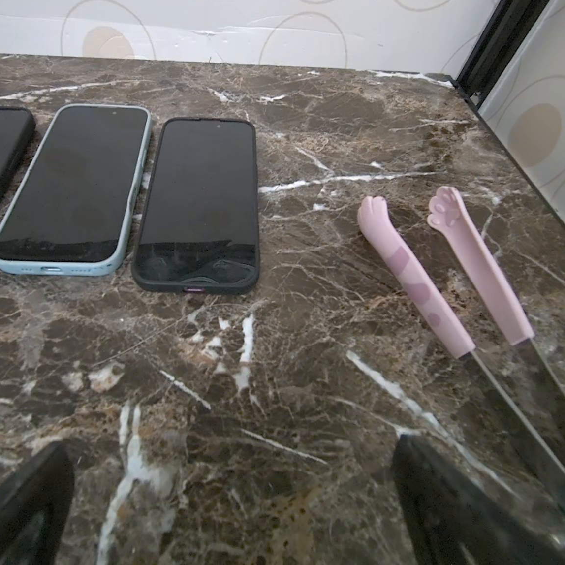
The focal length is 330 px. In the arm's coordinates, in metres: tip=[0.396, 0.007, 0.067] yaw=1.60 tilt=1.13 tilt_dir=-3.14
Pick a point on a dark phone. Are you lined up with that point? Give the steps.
Dark phone: pixel (197, 246)
Spot straight below the gripper: (225, 482)
Error right in the image ~ -0.019 m
Error up in the image ~ 0.114 m
Image right, in the arm's axes = (cos(yaw), sin(yaw)) = (cos(1.60), sin(1.60)) = (-0.029, 1.000)
Image up, in the arm's axes = (-sin(yaw), cos(yaw)) = (-1.000, -0.029)
Move = error right * image right + error up * image up = -0.019 * (-0.029, 1.000) + 0.114 * (-1.000, -0.029) = (-0.113, -0.022) m
Target = tip + move = (0.396, 0.007) + (-0.113, -0.022) = (0.283, -0.015) m
Distance to move = sqrt((-0.113)**2 + (-0.022)**2) = 0.115 m
Lined up (within 0.02 m)? 0.115 >= 0.02, so no
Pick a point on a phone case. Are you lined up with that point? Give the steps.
Phone case: pixel (240, 287)
Spot straight below the gripper: (225, 482)
Error right in the image ~ 0.007 m
Error up in the image ~ 0.088 m
Image right, in the arm's axes = (cos(yaw), sin(yaw)) = (cos(1.60), sin(1.60)) = (-0.029, 1.000)
Image up, in the arm's axes = (-sin(yaw), cos(yaw)) = (-1.000, -0.029)
Move = error right * image right + error up * image up = 0.007 * (-0.029, 1.000) + 0.088 * (-1.000, -0.029) = (-0.088, 0.004) m
Target = tip + move = (0.396, 0.007) + (-0.088, 0.004) = (0.308, 0.011) m
Distance to move = sqrt((-0.088)**2 + 0.004**2) = 0.088 m
Lined up (within 0.02 m)? 0.088 >= 0.02, so no
